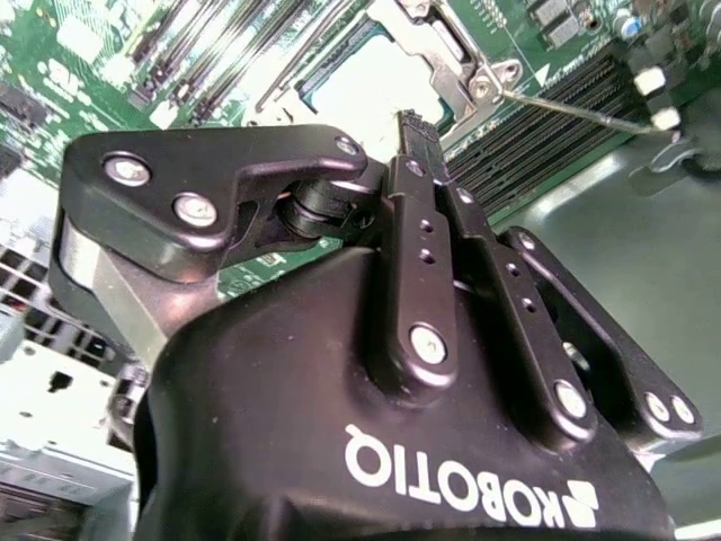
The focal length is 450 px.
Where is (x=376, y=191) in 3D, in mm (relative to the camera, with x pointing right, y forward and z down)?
(4, 108, -19)

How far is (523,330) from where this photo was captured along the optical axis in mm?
74

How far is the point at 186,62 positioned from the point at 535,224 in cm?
16.9

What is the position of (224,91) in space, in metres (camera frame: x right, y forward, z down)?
(-0.054, 0.180, -0.071)

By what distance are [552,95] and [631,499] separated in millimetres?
163

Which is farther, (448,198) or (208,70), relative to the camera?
(208,70)

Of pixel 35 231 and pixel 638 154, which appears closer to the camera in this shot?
pixel 638 154

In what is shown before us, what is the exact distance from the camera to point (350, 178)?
4.12 inches

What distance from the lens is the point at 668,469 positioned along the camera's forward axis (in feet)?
0.407

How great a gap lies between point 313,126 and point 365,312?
2.19 inches

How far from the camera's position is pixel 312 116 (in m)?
0.183

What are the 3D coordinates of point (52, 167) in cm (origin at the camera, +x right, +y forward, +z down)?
(-14.2, 20.4, -4.7)

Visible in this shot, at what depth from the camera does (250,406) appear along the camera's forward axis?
0.166 ft

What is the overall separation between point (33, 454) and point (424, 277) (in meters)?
0.246

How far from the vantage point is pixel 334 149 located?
0.103 meters

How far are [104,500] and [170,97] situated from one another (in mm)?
230

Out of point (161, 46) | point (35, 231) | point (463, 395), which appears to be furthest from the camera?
point (35, 231)

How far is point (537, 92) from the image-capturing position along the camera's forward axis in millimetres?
184

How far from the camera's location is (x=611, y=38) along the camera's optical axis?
17.0 cm

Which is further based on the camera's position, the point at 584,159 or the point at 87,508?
the point at 87,508

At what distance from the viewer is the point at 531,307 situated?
0.270 ft

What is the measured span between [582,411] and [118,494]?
27.1cm

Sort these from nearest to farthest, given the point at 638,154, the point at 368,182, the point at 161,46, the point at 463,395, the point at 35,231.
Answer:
1. the point at 463,395
2. the point at 368,182
3. the point at 161,46
4. the point at 638,154
5. the point at 35,231
